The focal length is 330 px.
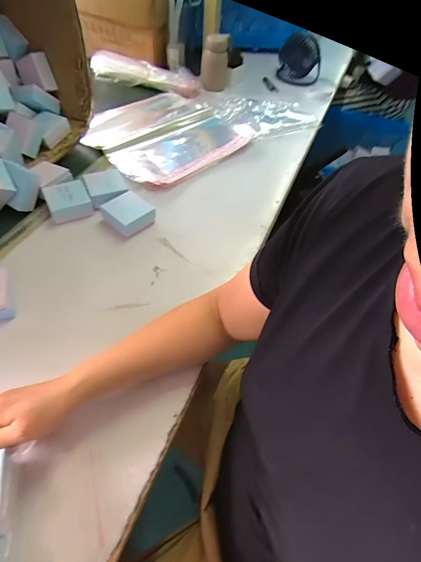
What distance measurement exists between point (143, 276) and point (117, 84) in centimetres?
84.7

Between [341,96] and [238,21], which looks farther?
[341,96]

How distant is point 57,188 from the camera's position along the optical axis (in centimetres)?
63.5

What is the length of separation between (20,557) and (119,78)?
46.98 inches

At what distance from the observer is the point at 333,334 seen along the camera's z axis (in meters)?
0.237

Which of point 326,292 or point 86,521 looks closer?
point 326,292

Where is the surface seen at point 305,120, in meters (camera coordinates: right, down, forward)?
(0.281, -0.475, 0.965)

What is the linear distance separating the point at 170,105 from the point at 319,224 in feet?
2.770

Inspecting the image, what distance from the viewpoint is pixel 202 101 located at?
3.139 ft

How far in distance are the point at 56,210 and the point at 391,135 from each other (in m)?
1.659

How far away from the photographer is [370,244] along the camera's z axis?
23.2 cm

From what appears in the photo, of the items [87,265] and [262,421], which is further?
[87,265]

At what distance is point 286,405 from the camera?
0.261 metres

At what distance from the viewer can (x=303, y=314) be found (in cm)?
26.8

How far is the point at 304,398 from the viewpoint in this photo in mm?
249

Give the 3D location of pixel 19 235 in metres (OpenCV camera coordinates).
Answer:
(-0.353, -0.083, 0.602)

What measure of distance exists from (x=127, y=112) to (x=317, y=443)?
94.2 cm

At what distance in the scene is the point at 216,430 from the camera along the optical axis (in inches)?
21.35

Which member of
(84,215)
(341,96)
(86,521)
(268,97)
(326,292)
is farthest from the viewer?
(341,96)

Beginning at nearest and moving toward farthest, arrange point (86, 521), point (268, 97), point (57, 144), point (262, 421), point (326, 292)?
point (326, 292)
point (262, 421)
point (86, 521)
point (57, 144)
point (268, 97)

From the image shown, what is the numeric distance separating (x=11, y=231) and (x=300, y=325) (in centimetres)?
58.0

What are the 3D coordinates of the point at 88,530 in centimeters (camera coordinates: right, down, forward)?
(-13.2, 26.9, 35.3)

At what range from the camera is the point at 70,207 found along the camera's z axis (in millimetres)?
603
